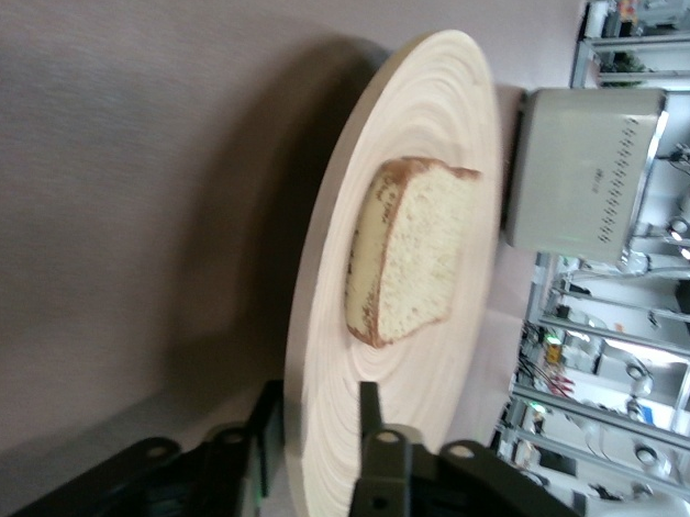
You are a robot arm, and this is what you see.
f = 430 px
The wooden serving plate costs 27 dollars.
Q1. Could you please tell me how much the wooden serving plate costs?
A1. The wooden serving plate costs 27 dollars.

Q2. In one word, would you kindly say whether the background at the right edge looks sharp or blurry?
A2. Blurry

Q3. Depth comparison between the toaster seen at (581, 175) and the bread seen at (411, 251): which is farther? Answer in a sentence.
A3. Ranking the toaster seen at (581, 175) and the bread seen at (411, 251) by depth, the farther comes out as the toaster.

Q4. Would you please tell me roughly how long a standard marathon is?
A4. About 42 kilometres

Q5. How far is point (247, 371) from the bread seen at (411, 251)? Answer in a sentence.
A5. distance from point (247, 371) to the bread seen at (411, 251) is roughly 0.112 m

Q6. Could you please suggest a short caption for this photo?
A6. Robot gripper reaching for a plate

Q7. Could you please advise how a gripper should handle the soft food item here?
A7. Grip it gently by its sides so that it isn't squashed or torn.

